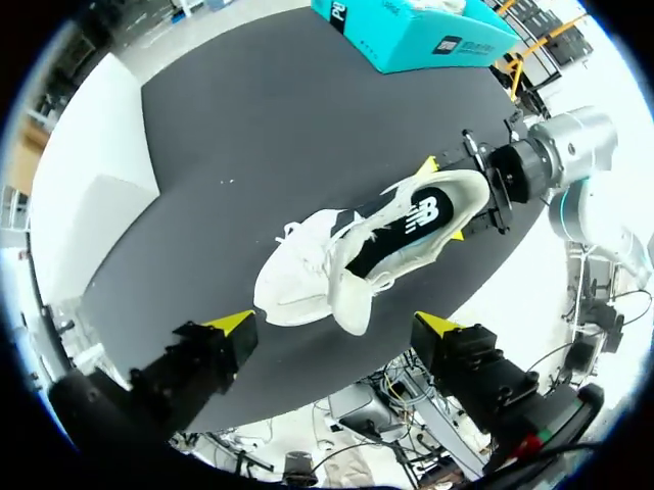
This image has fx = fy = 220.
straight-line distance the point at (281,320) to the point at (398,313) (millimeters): 166
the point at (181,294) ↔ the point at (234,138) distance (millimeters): 239
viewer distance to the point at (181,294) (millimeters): 249
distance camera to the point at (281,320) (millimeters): 220
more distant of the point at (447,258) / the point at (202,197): point at (447,258)
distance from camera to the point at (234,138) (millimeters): 258
